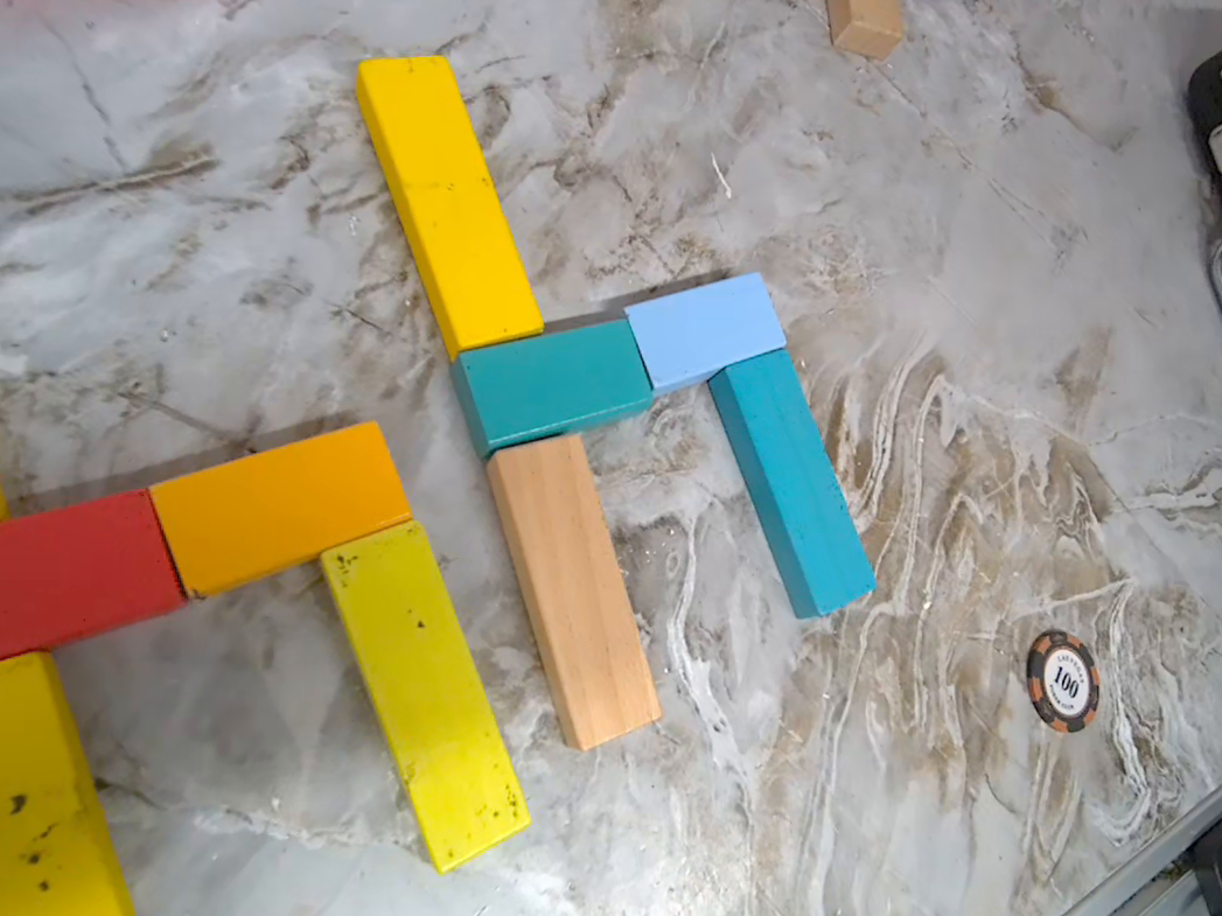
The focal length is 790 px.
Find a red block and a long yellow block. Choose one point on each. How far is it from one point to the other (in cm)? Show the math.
Red block: pixel (12, 588), depth ≈ 18.6 cm
Long yellow block: pixel (449, 205), depth ≈ 24.8 cm
Offset across the image ≈ 14.0 cm
Depth offset = 24.8 - 18.6 = 6.2 cm
Total distance = √(offset across the image² + depth offset²) = √(14.0² + 6.2²) = 15.3 cm
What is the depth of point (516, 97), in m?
0.28
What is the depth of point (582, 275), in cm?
27.9
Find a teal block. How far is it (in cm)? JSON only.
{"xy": [550, 383], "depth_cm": 25.0}
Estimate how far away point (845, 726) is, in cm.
29.0
